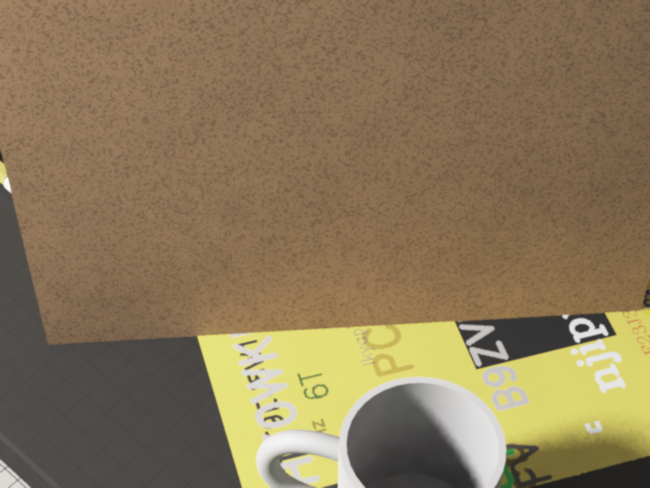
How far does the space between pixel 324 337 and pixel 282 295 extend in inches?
1.40

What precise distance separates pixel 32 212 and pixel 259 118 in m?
0.115

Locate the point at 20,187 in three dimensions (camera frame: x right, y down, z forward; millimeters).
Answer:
(-133, -25, 611)

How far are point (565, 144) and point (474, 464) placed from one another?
0.146 m

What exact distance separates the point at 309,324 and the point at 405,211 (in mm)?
92

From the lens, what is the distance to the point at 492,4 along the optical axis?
0.553m

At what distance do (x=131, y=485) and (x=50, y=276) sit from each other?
0.343ft

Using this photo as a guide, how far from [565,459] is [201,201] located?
0.683ft

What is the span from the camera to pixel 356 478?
22.00 inches

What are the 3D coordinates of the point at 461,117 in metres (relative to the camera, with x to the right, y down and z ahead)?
(0.058, -0.054, 0.599)

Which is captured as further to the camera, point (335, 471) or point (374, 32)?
point (335, 471)

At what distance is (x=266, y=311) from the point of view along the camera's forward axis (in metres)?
0.690

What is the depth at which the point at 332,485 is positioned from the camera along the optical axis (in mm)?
645

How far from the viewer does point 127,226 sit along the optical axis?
636mm

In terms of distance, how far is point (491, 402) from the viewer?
67.5 centimetres

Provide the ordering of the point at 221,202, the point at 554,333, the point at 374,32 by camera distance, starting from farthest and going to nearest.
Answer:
the point at 554,333 > the point at 221,202 > the point at 374,32

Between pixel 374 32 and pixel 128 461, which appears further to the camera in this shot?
pixel 128 461

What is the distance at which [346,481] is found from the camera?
564mm

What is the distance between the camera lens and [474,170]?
0.625 metres

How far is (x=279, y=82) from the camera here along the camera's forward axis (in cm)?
57.6

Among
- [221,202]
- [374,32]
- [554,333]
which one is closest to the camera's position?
[374,32]

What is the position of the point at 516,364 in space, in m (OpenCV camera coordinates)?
(0.095, 0.060, 0.690)

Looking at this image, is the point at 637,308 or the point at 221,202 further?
the point at 637,308
